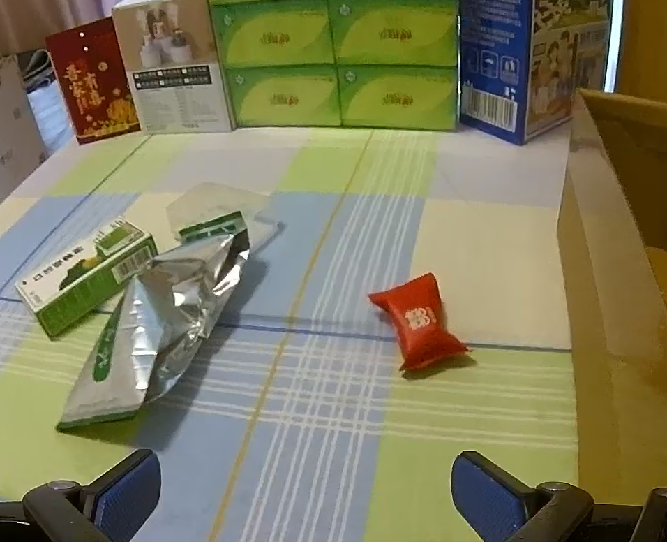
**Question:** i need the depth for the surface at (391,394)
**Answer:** Roughly 30.5 centimetres.

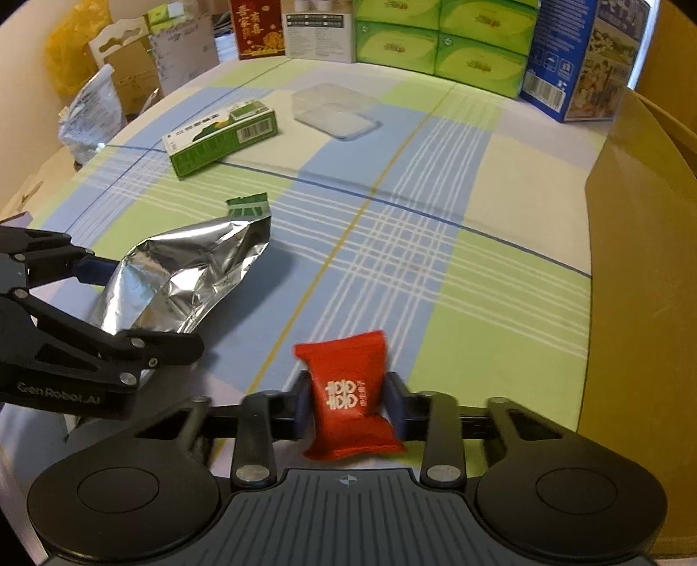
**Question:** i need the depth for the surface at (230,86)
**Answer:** Roughly 39.7 centimetres.

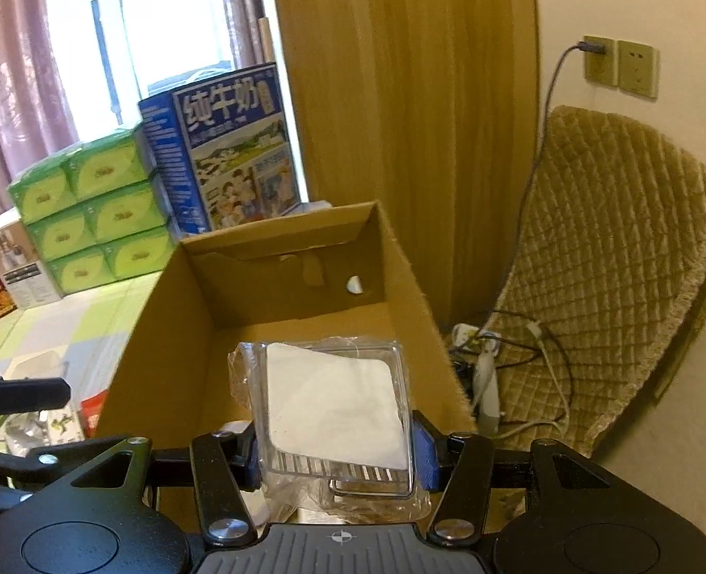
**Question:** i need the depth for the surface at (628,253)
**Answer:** Roughly 47.1 centimetres.

